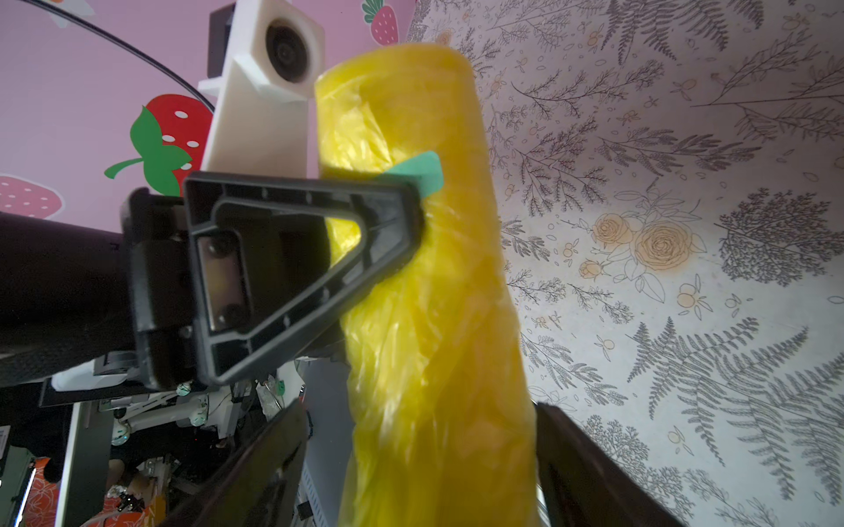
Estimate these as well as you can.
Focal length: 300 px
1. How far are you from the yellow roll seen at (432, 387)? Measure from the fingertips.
Around 2.5 centimeters to the yellow roll seen at (432, 387).
